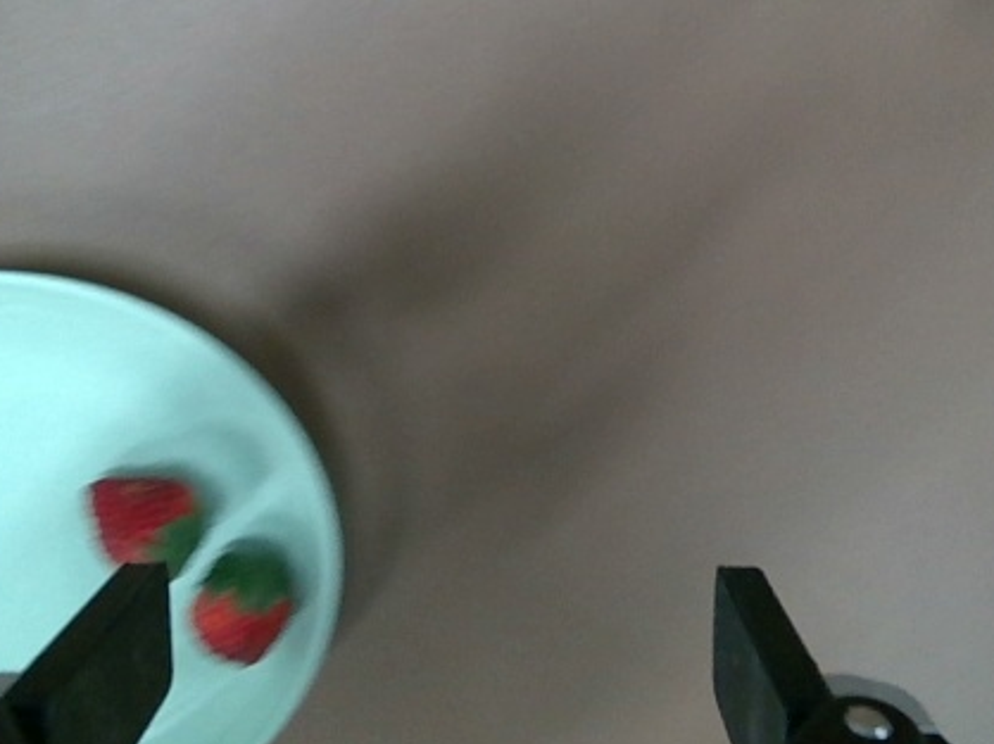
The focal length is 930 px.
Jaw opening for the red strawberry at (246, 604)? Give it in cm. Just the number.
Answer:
2.9
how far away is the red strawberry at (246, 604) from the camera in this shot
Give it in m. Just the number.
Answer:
0.283
